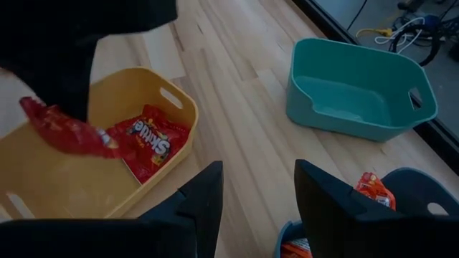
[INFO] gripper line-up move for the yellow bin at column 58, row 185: 17.7cm to the left; 7.2cm down
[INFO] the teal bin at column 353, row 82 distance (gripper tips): 27.7cm
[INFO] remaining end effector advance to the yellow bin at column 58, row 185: 9.4cm
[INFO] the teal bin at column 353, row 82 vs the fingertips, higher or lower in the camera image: higher
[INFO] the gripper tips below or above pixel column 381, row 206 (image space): above
